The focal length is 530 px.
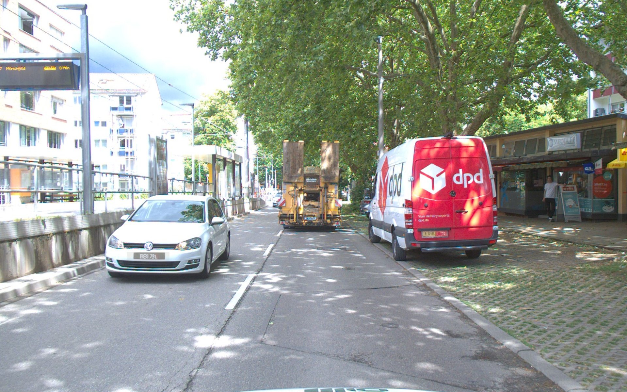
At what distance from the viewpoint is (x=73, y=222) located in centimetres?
1017

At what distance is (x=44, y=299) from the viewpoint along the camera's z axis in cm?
750

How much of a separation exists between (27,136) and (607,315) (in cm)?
4251

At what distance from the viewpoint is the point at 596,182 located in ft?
66.5

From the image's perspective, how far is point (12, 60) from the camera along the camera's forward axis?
11.0m

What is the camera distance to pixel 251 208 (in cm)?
4177

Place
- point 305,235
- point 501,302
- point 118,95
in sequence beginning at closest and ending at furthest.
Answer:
1. point 501,302
2. point 305,235
3. point 118,95

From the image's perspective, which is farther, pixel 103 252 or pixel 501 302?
pixel 103 252

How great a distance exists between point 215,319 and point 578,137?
754 inches

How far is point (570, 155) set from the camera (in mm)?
21284

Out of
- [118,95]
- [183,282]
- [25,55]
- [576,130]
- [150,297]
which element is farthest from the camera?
[118,95]

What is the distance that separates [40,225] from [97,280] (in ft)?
4.17

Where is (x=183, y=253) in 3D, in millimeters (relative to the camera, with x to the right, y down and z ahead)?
(-2410, 1024, 9372)

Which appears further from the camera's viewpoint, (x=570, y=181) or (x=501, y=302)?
(x=570, y=181)

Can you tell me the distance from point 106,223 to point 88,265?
2.04 m

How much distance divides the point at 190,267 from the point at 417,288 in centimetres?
398

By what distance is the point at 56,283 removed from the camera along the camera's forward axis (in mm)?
8610

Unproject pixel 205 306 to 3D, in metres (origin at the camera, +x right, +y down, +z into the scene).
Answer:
(-1.54, 1.47, 7.17)

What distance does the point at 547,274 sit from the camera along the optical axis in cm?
932

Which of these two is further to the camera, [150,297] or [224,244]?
[224,244]

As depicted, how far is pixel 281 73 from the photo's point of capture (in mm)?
20707

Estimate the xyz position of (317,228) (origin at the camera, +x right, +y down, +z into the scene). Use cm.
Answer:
(-7, 152, 2325)

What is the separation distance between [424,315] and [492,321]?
821 mm
